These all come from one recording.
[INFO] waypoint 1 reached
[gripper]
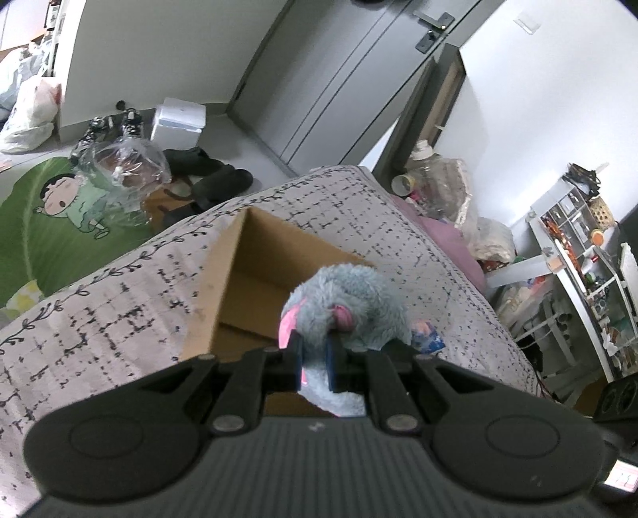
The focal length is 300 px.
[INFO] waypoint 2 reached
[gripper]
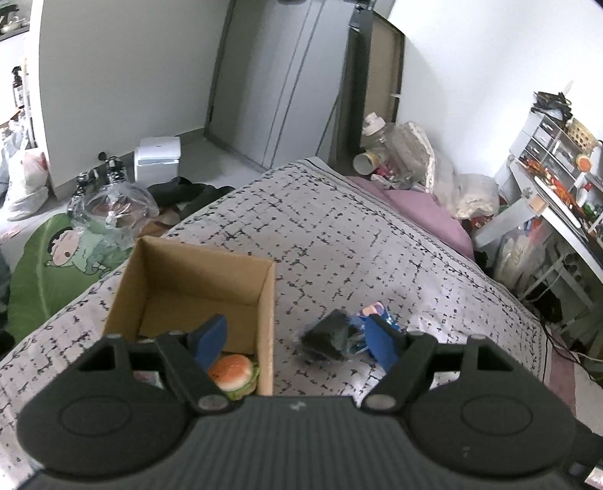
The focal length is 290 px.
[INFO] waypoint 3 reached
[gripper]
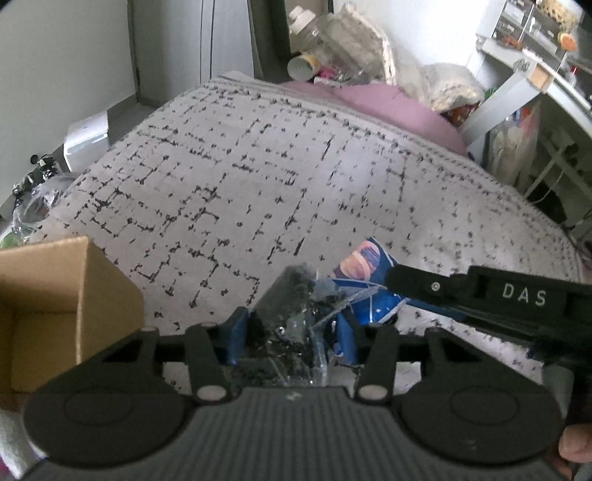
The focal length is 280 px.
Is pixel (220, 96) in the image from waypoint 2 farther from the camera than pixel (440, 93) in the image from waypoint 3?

Yes.

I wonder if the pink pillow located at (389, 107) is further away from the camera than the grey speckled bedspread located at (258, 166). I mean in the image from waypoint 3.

Yes.

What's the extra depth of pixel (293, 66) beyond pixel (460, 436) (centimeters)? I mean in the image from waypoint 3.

46.4cm.

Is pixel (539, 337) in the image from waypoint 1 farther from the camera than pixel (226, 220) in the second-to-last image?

Yes.

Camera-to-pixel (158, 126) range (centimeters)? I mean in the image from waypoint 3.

29.8cm.

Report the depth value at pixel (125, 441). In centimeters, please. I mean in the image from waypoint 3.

3.8cm.

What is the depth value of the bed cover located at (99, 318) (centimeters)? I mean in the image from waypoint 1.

20.8cm.

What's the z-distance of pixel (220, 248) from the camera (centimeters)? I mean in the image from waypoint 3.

23.0cm.

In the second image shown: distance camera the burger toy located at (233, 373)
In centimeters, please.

25.0cm.

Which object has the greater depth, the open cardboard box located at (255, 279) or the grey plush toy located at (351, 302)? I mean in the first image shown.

The open cardboard box.

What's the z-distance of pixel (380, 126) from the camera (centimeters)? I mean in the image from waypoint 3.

35.6cm.

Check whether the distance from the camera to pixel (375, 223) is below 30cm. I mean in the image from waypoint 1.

No.

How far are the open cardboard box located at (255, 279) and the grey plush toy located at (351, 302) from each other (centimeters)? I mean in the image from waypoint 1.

20.1cm.

